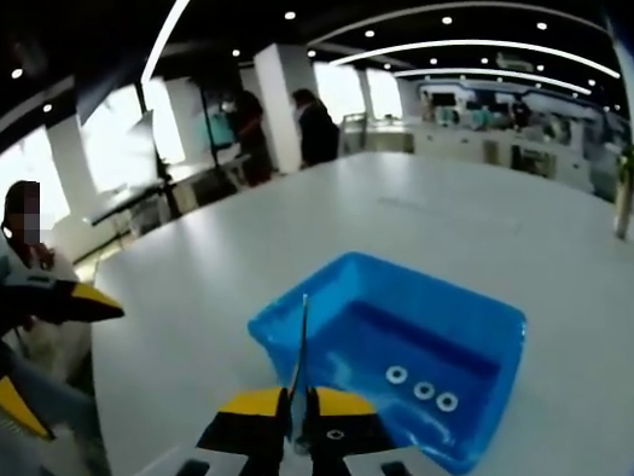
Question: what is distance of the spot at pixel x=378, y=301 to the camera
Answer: 0.227 m

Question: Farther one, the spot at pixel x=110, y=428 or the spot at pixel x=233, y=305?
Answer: the spot at pixel x=233, y=305

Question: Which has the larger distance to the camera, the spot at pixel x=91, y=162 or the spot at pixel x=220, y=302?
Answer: the spot at pixel x=91, y=162

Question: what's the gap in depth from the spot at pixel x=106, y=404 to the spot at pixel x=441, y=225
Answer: 0.245 m

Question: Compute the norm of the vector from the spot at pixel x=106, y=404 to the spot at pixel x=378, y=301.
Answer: 0.295 m

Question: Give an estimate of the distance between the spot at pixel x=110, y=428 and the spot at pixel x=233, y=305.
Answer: 0.203 m

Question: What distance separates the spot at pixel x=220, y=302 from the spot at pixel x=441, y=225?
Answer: 0.356 m

